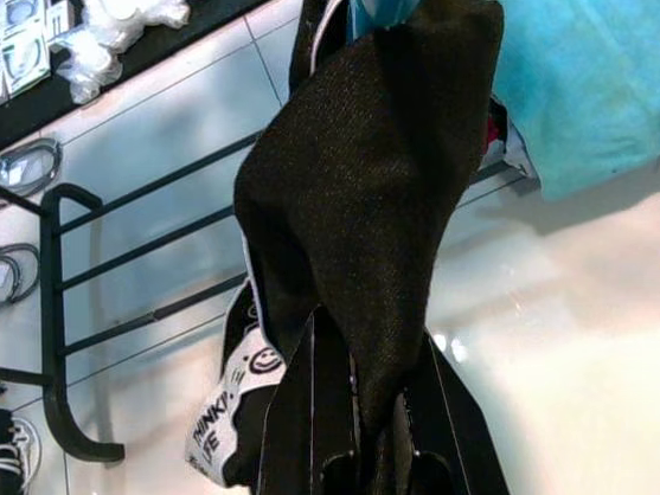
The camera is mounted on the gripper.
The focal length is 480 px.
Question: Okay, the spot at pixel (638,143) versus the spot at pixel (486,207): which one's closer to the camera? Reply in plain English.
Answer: I'd say the spot at pixel (638,143).

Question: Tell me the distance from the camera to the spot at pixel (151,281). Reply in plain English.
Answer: 77 centimetres or so.

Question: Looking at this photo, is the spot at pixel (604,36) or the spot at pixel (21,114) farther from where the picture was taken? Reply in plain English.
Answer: I'd go with the spot at pixel (21,114).

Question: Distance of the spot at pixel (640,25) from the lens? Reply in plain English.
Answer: 52 centimetres or so.

